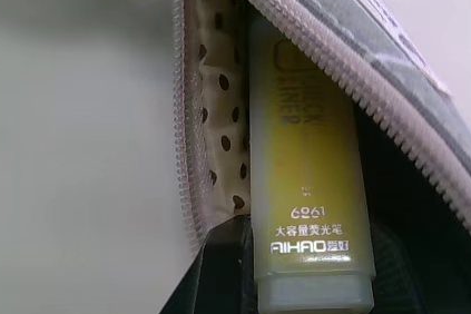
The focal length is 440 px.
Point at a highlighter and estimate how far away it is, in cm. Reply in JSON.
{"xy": [304, 189], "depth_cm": 8.8}
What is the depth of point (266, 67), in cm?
10.0
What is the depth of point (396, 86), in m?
0.068
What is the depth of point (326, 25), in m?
0.072
